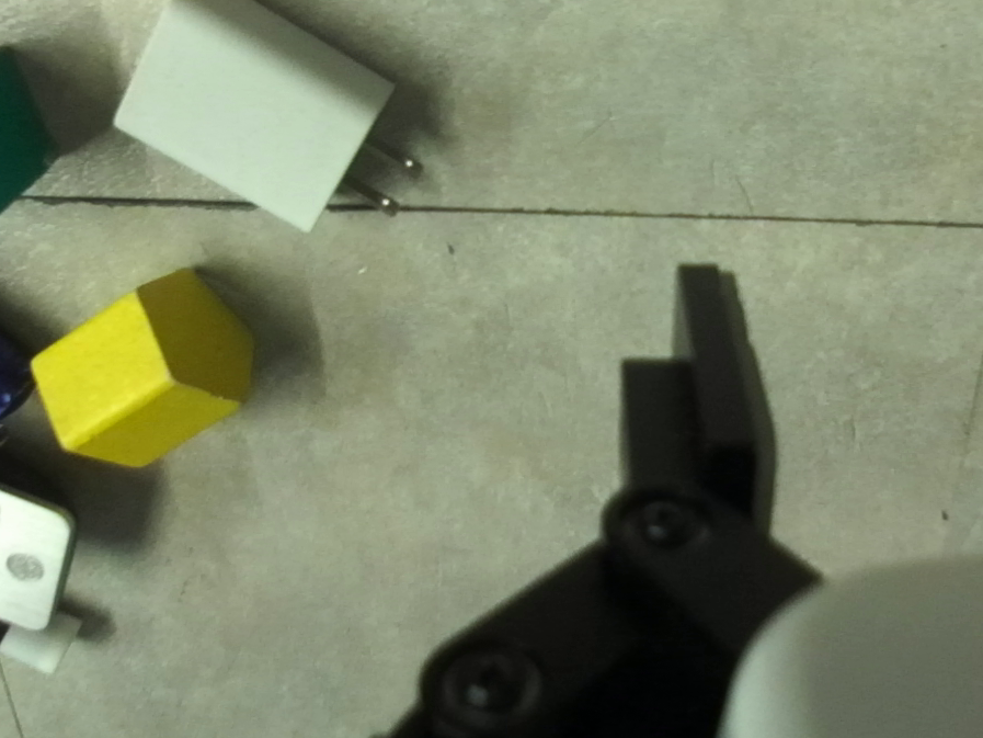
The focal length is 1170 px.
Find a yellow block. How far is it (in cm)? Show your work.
Pixel: (141, 366)
Edges: (53, 432), (237, 317)
Apparent span = √((237 − 53)² + (432 − 317)²) = 217 px
Physical span ≈ 5.4 cm
Depth = focal length × physical span ÷ apparent span = 1170 × 5.4 ÷ 217 = 29.1 cm
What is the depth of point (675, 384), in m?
0.132
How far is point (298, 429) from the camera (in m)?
0.343
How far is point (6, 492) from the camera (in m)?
0.325
